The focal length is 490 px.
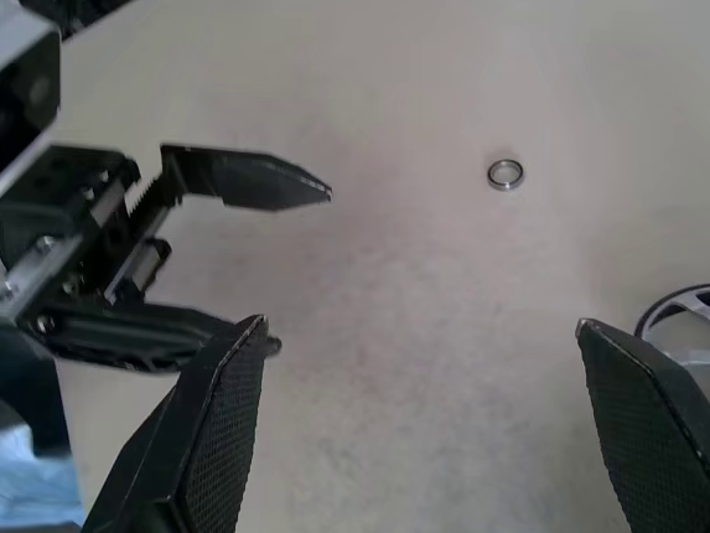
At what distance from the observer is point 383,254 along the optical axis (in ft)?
0.840

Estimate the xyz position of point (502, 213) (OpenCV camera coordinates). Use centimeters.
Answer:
(7.4, -2.6, 24.4)

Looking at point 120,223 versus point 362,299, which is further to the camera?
point 362,299

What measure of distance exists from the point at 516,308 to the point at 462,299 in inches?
0.96

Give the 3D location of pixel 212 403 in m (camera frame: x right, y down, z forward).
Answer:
(-0.021, 0.021, 0.074)

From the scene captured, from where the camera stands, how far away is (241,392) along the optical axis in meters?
0.085

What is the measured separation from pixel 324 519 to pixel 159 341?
10.1cm

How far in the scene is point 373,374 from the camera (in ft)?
0.724

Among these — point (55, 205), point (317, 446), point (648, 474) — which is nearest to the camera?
point (648, 474)

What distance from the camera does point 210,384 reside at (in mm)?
76

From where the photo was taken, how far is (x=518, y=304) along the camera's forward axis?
0.214 metres

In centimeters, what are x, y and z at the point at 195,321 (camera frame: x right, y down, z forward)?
(-4.7, 1.6, 14.5)

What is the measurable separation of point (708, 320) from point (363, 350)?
0.140 metres

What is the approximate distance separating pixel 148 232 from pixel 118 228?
17 millimetres

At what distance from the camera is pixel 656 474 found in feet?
0.234

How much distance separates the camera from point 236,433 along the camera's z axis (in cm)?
8.0

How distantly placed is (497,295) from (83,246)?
0.166 meters

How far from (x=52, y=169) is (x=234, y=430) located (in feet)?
0.422

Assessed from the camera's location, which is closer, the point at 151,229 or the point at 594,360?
the point at 594,360

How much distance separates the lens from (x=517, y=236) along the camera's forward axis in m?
0.233

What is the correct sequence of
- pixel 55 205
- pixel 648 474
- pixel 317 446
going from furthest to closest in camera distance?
pixel 317 446 > pixel 55 205 > pixel 648 474

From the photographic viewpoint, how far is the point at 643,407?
0.076m

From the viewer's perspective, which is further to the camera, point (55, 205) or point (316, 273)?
point (316, 273)
